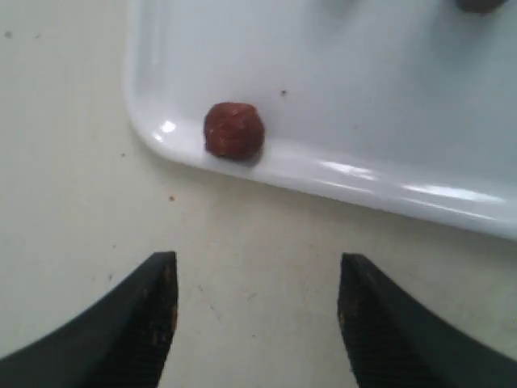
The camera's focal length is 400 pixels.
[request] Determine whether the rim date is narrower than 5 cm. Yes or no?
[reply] yes
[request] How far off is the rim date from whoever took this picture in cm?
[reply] Estimated at 17.0 cm.
